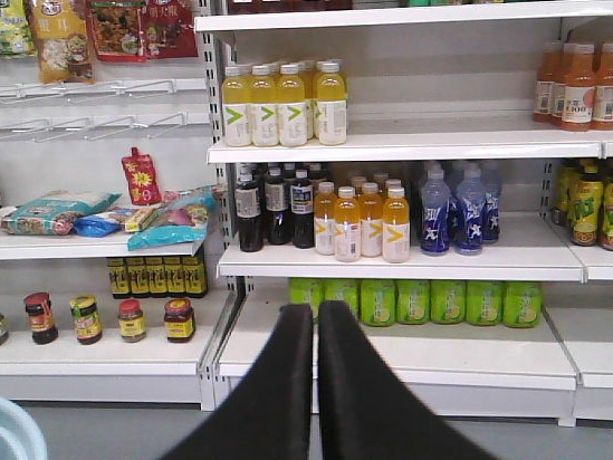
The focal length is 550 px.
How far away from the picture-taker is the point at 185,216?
135.3cm

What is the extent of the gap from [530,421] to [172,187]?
3.939ft

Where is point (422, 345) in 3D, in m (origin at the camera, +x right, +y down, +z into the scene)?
(0.309, 0.309, 1.497)

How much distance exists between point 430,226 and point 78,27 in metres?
1.098

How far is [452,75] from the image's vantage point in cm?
150.1

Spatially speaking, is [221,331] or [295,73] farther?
[221,331]

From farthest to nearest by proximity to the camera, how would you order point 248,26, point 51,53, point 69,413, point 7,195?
point 7,195 > point 51,53 > point 69,413 > point 248,26

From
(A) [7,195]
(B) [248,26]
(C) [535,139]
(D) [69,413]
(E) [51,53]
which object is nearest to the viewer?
(B) [248,26]

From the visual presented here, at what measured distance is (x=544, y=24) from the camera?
4.658ft

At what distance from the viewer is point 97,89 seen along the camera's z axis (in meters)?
1.589

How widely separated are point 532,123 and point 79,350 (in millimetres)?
1290

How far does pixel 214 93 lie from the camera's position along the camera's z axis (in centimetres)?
157.8

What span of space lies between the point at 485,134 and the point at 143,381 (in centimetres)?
102.2

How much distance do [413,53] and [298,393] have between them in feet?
4.977

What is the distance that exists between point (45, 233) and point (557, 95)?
4.489 feet

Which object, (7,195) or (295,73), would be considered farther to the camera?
(7,195)

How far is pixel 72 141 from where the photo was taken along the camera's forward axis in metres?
1.678

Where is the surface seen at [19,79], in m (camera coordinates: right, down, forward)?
(-0.838, -0.440, 1.614)

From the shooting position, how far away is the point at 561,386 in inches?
53.83

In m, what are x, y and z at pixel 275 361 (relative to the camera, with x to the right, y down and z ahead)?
(-0.005, 0.022, 0.093)

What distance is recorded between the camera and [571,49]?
1.301 metres

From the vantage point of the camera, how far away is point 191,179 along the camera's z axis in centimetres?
170.4
